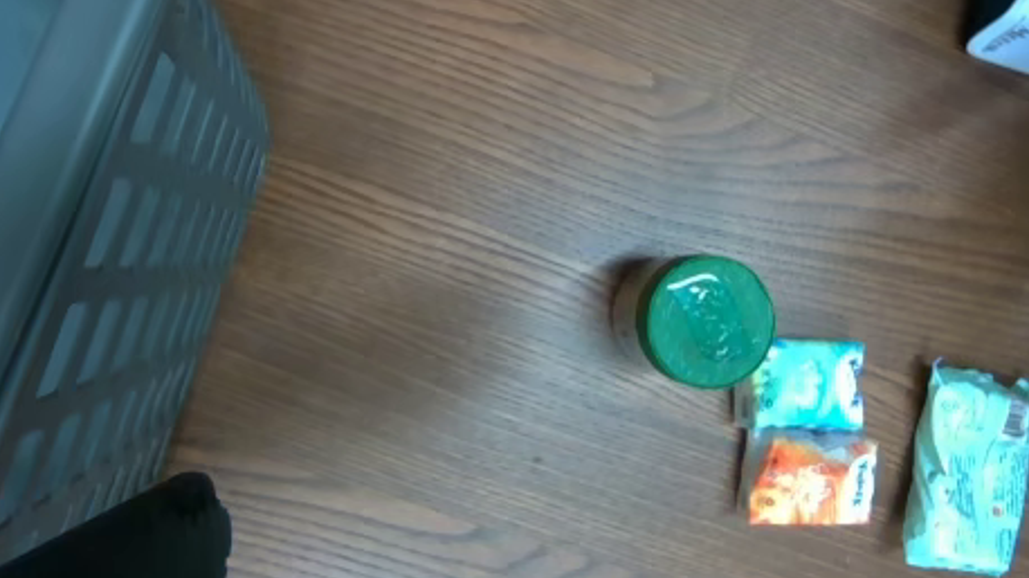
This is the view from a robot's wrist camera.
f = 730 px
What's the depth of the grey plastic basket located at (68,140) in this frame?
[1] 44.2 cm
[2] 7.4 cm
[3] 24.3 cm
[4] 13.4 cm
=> [4]
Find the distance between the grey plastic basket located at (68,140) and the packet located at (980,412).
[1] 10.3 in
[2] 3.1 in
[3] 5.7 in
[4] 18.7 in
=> [4]
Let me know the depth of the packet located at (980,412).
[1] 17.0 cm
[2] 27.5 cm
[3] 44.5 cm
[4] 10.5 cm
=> [3]
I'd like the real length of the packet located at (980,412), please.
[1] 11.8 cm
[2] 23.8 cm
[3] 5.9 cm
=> [1]
